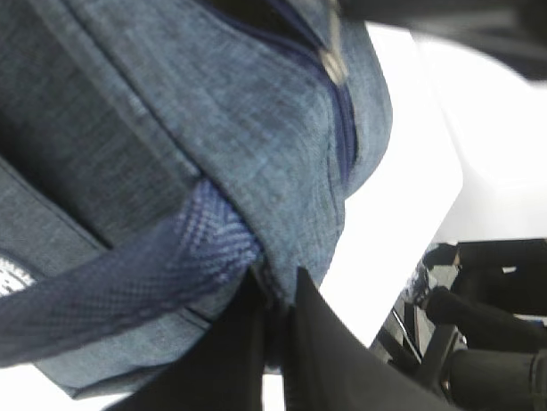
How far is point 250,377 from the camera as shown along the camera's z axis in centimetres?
6.9

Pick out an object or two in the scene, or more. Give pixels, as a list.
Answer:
- woven padded handle strap [119, 288]

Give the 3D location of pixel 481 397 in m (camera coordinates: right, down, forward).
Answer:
(0.205, 0.188, 0.443)

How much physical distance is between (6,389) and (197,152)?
226 millimetres

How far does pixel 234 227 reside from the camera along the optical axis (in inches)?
3.84

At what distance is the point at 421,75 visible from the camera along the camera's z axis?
1.992 ft

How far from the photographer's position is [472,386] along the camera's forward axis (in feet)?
1.48

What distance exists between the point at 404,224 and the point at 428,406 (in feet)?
1.62

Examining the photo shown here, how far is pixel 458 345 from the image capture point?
50.0cm

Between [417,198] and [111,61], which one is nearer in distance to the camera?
[111,61]

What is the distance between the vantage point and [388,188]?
0.52 meters

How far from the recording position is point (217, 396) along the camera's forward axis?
63mm

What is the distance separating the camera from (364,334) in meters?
0.46

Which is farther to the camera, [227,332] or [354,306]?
[354,306]

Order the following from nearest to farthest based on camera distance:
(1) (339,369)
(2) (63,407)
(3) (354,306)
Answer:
(1) (339,369), (2) (63,407), (3) (354,306)

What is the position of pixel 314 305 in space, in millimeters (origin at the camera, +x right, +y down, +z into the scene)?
(9, 22, 96)

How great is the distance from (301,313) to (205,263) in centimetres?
2.3
